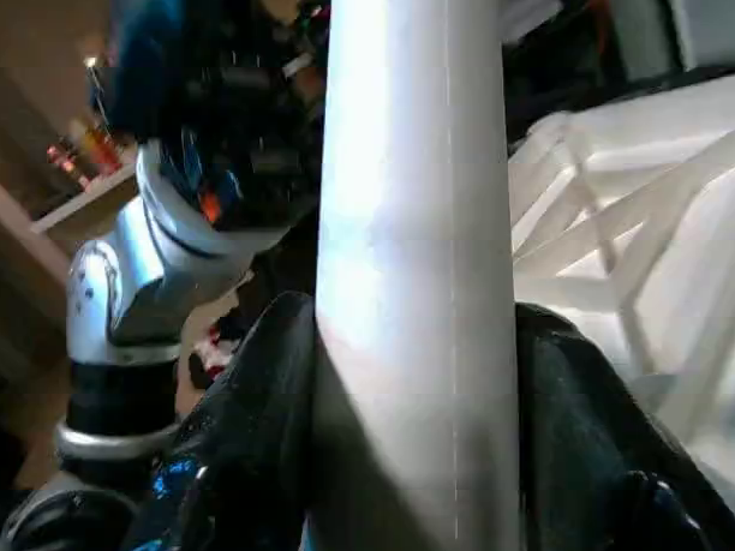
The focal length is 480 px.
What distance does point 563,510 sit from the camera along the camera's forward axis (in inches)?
2.82

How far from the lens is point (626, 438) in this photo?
62mm

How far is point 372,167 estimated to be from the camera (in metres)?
0.09

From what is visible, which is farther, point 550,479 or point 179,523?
point 550,479

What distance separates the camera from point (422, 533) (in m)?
0.08

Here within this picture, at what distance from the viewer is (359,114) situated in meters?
0.10

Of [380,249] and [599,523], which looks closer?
[599,523]

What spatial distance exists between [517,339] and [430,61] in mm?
57

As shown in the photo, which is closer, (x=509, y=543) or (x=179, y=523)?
(x=179, y=523)

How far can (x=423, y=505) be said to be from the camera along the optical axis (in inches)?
2.99

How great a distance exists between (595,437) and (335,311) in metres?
0.05

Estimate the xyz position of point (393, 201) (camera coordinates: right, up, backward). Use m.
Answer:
(0.005, 0.014, -0.087)

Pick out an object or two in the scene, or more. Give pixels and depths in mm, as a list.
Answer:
- leg (422, 229): 86 mm

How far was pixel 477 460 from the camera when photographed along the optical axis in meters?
0.08

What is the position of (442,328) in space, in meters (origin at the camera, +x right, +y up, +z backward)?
(0.013, -0.009, -0.083)

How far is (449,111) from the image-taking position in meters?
0.09

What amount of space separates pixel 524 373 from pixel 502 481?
0.02 meters

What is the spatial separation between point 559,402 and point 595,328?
267mm
